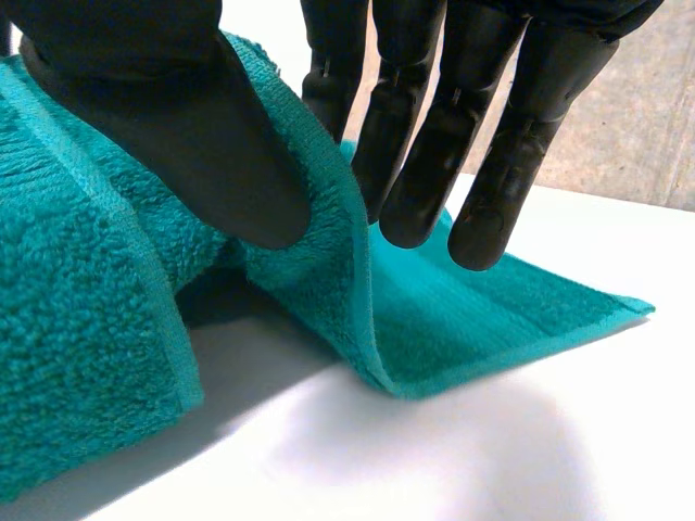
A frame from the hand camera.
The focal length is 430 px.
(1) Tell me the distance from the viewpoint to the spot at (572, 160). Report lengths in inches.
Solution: 21.5 inches
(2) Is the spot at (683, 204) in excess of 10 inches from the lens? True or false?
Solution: true
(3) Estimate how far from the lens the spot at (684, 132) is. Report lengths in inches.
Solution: 18.1 inches
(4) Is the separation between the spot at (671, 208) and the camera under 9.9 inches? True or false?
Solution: false
